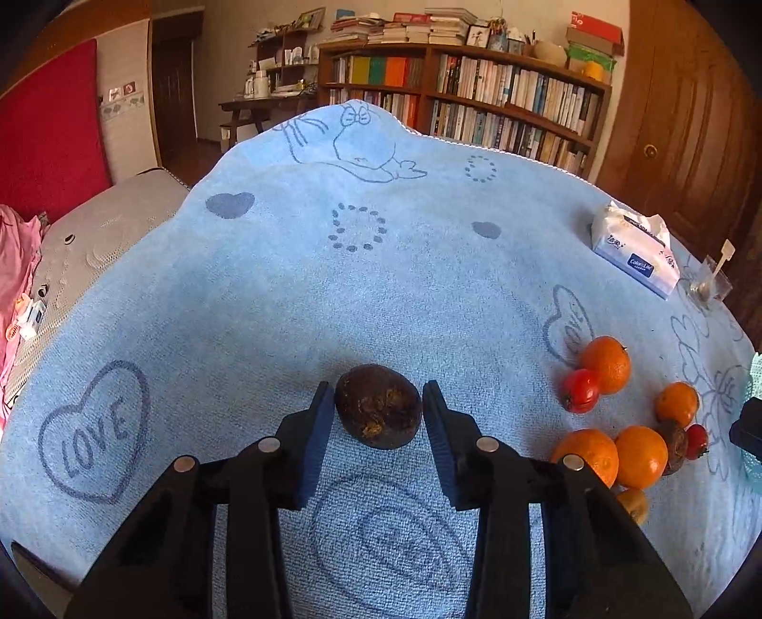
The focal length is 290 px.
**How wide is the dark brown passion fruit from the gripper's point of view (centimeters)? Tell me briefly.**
Something like 3.9 cm.

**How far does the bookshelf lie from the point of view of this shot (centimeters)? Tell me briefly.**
Roughly 98.0 cm.

